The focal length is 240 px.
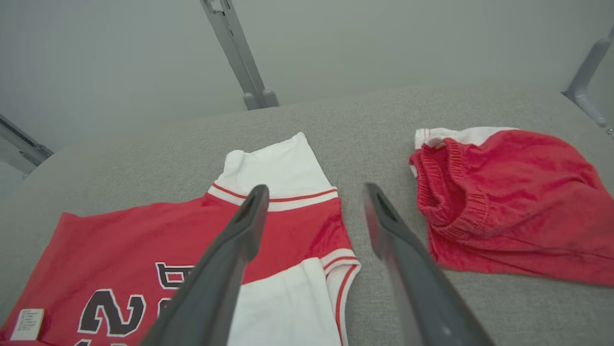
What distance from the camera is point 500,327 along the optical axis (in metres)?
0.17

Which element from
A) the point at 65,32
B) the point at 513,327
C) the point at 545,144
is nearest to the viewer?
the point at 513,327

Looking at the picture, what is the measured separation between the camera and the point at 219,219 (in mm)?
279

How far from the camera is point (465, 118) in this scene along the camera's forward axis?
316mm

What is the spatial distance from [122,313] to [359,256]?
0.25 meters

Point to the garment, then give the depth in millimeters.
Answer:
(120, 235), 293 millimeters

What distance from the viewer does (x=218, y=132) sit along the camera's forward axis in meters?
0.42

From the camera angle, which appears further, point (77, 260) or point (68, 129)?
point (68, 129)

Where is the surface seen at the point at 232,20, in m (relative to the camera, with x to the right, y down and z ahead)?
(-0.192, -0.395, 0.612)

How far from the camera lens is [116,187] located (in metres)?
0.38

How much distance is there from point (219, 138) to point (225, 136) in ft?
0.03

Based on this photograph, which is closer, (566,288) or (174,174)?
(566,288)

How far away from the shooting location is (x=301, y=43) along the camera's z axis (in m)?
0.65

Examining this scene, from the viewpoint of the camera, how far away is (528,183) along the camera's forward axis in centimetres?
18.5

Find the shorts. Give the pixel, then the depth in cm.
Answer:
(517, 191), 18.1 cm

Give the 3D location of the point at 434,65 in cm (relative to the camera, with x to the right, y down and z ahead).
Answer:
(36.8, -30.3, 66.6)

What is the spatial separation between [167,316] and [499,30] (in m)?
0.85

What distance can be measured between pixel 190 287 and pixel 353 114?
1.154 feet

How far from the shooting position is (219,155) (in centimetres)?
36.7
